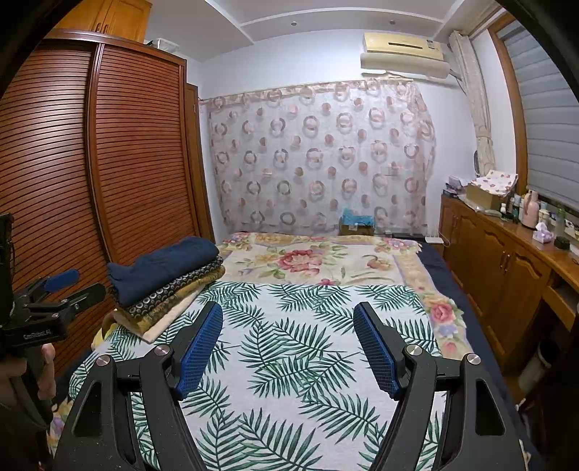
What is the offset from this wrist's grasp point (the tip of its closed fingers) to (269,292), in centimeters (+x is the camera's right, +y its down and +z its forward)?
(-4.5, 6.4, 36.1)

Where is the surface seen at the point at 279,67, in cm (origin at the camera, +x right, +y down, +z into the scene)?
(-9.5, -170.7, 164.3)

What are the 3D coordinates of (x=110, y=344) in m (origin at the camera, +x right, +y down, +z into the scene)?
(-0.375, 0.204, 0.327)

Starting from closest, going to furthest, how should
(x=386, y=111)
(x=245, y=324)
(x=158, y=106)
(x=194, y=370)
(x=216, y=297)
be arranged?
(x=194, y=370) < (x=245, y=324) < (x=216, y=297) < (x=158, y=106) < (x=386, y=111)

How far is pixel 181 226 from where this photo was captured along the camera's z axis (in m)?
1.247

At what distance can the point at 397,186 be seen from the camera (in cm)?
182.7

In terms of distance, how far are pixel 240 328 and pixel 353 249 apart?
1.055m

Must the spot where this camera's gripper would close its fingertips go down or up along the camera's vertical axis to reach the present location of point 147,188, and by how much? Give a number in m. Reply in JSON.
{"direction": "up", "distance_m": 0.330}

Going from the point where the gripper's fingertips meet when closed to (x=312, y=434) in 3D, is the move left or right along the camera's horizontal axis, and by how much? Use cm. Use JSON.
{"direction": "right", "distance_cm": 2.7}

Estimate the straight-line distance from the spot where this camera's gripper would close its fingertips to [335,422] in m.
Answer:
0.202

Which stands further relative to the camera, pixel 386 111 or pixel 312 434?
pixel 386 111

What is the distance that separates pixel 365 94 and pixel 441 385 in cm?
216.7

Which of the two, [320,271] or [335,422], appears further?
[320,271]

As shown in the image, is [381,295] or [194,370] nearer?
[194,370]

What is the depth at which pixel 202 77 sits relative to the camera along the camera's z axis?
70.58 inches

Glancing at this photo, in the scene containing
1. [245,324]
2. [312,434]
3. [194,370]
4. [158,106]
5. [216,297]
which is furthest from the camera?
[158,106]

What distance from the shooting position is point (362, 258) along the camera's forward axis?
3.954 ft

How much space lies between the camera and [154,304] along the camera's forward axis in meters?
0.390

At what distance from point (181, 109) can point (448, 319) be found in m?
1.729

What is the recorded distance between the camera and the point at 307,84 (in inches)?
65.45

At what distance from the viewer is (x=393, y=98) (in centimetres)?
153.2

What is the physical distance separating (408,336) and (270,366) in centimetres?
23.5

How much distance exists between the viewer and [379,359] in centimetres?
8.3

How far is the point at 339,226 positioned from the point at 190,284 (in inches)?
69.30

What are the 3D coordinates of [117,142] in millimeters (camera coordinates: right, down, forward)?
(-766, -465, 708)

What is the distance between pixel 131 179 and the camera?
0.837m

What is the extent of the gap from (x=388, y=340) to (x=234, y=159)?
2.273 metres
